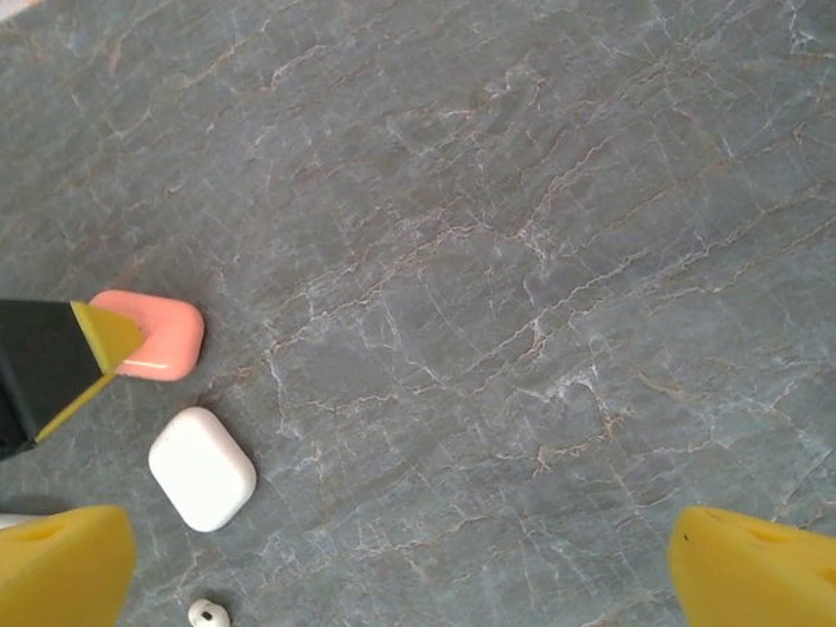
- From the camera's view, is it false that the edge earbud at [209, 619] is to the right of the gripper?
- yes
- Would tapping the white charging case at [206, 476] from the right move it closer to the middle of the image?
- no
